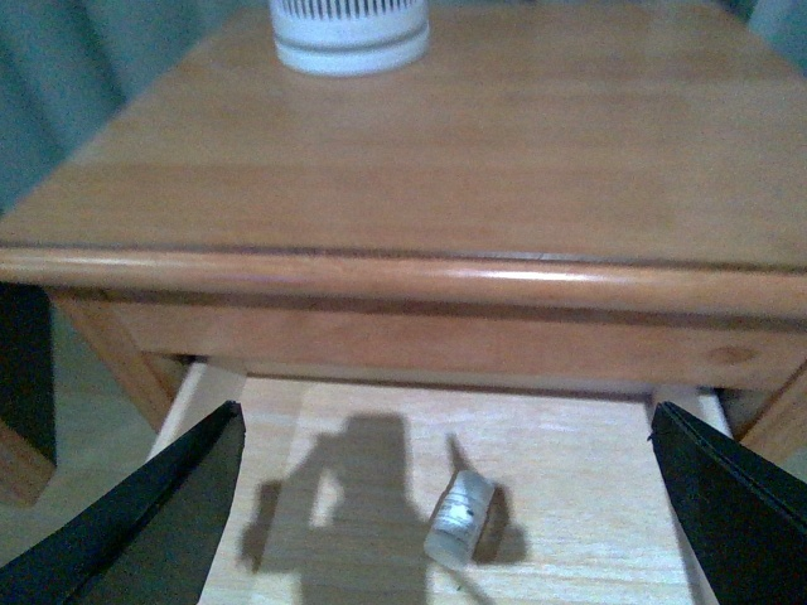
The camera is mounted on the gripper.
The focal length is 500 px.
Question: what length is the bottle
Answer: It's about 6.1cm long.

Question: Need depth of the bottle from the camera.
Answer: About 31.3cm.

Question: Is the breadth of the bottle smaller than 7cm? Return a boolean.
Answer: true

